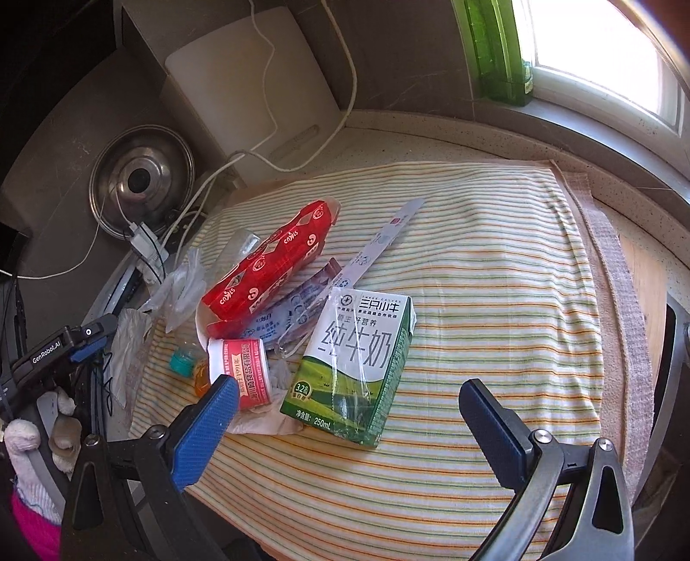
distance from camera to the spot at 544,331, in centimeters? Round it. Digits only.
17
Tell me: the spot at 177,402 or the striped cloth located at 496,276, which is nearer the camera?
striped cloth located at 496,276
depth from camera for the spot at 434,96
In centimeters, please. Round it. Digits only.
34
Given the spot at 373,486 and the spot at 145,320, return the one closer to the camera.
spot at 373,486
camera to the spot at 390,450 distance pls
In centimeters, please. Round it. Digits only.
17
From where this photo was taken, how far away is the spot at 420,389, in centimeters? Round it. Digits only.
18
